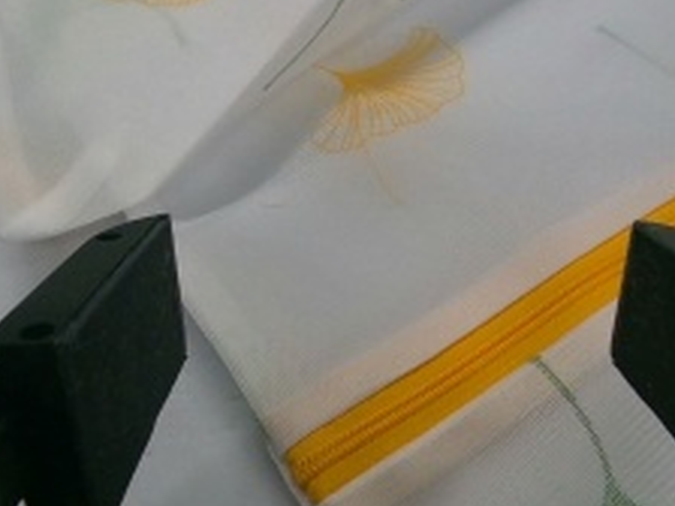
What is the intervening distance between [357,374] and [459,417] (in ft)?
0.07

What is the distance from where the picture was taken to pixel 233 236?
0.16 m

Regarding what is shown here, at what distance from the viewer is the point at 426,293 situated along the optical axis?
5.83 inches

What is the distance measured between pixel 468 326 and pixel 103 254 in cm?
8.0

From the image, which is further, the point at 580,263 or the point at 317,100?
the point at 317,100

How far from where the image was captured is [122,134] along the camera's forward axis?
0.18 metres

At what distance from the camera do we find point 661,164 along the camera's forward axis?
0.17 m

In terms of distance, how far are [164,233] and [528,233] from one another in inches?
3.55

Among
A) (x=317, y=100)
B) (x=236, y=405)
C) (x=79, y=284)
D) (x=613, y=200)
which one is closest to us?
(x=79, y=284)

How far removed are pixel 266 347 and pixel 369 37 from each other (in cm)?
10.7

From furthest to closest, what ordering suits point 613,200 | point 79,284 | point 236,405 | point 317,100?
1. point 317,100
2. point 613,200
3. point 236,405
4. point 79,284

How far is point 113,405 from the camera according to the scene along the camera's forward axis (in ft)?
0.27

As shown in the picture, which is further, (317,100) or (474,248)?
(317,100)

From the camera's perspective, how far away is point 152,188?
172 mm

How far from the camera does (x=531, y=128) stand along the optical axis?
0.575ft

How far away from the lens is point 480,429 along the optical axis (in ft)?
0.42

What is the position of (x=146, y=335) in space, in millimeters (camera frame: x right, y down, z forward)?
(-27, 12, 93)

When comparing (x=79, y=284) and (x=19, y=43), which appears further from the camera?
(x=19, y=43)

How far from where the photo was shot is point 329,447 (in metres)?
0.13

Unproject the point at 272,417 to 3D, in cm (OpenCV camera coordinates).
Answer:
(-1.3, 3.4, 13.3)

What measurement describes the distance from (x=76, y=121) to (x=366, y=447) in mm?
125

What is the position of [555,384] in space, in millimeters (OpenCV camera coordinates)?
(45, 27, 133)

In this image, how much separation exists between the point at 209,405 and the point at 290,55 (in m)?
0.11
